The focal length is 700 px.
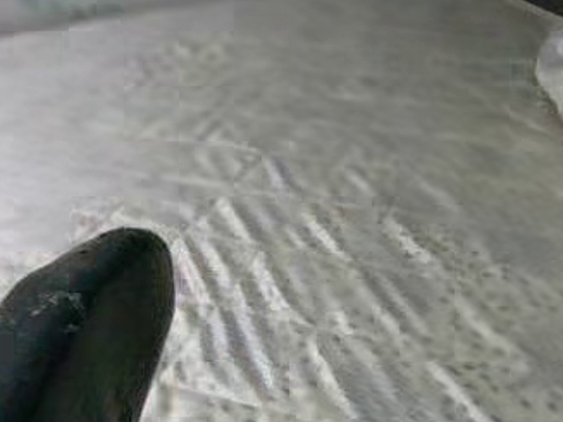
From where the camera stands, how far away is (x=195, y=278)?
67.4cm

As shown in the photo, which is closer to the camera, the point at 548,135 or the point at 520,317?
the point at 520,317

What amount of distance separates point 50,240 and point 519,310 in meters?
0.475

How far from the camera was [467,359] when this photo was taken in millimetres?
550

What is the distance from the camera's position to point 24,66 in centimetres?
116.8

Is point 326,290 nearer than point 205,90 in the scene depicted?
Yes

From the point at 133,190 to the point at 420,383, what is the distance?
0.428m

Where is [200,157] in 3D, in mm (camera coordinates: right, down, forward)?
(-97, -65, 872)

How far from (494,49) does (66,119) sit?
65.0 centimetres

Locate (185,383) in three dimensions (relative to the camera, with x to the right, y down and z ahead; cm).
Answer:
(-7.5, 13.7, 56.2)

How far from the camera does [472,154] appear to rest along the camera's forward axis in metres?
0.828

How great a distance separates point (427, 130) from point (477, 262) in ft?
0.919

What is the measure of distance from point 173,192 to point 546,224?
1.346ft

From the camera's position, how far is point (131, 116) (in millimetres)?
986

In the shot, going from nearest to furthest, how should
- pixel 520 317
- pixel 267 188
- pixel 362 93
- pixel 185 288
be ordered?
pixel 520 317
pixel 185 288
pixel 267 188
pixel 362 93

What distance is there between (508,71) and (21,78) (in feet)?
2.439

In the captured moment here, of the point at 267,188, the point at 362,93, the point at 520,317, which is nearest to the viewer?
the point at 520,317

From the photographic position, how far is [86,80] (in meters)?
1.103

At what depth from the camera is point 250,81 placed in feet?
3.458

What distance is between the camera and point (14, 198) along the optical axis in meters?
0.826

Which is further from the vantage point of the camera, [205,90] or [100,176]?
[205,90]

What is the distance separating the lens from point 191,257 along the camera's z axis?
70.2cm

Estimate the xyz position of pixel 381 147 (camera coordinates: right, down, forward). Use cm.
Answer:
(12.4, -7.8, 85.7)
